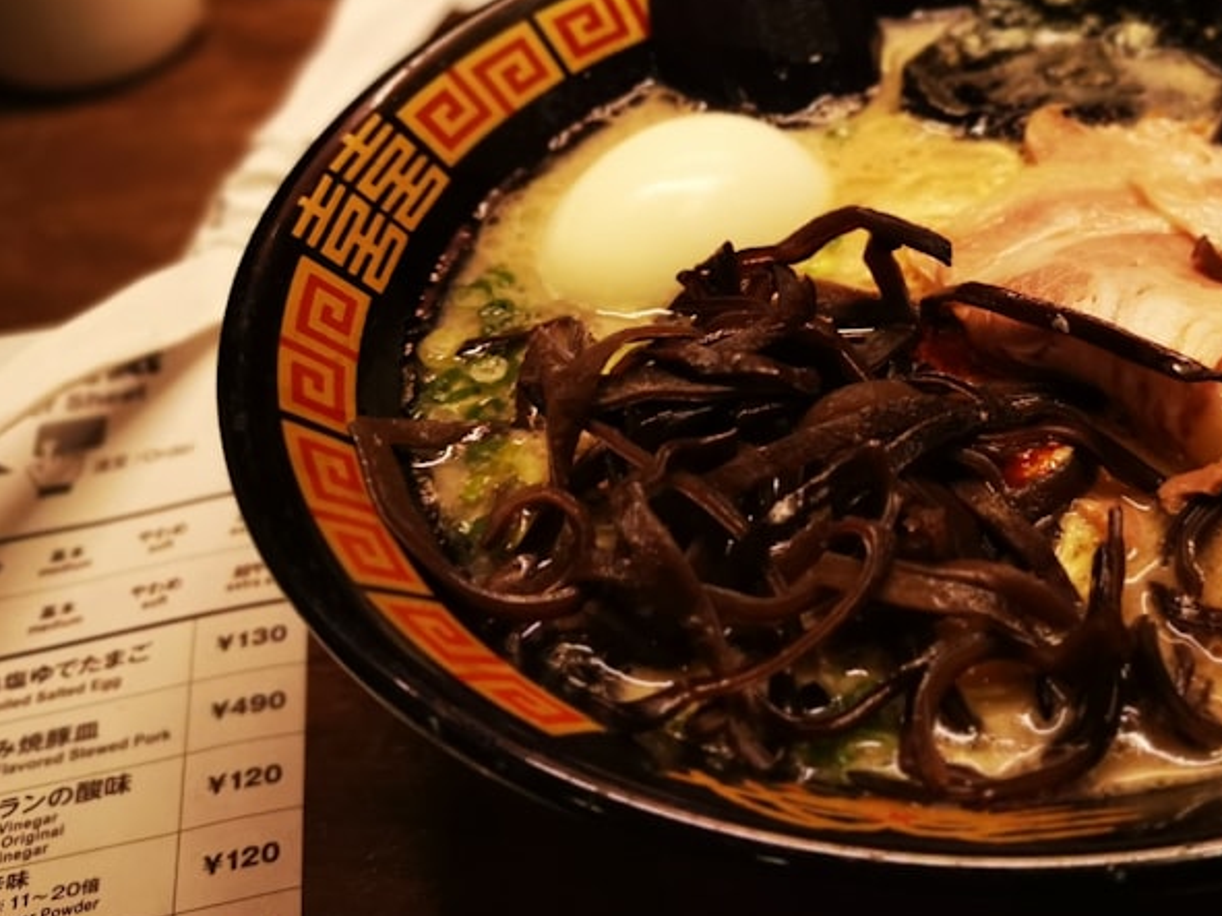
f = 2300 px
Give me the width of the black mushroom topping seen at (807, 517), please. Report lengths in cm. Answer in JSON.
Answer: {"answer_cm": 10}
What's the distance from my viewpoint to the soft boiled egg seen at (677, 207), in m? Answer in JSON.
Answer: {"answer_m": 0.34}
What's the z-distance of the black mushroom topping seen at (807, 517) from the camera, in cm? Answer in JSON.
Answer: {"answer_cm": 29}
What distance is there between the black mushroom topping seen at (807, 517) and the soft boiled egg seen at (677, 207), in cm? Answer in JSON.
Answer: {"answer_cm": 7}
